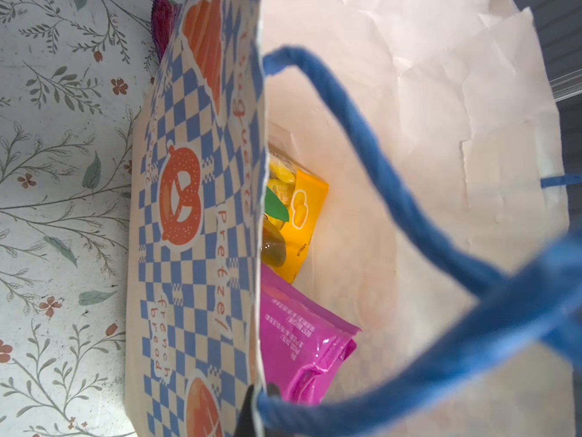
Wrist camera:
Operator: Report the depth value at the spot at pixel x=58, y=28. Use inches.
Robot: About 10.4 in
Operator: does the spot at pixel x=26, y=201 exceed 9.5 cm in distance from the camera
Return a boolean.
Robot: True
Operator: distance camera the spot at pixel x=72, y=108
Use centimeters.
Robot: About 26.4 cm
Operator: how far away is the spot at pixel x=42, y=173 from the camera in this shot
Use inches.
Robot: About 9.5 in
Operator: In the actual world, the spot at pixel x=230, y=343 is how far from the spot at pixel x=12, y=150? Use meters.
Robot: About 0.269 m
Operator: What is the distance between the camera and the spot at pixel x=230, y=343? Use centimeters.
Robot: About 10.5 cm
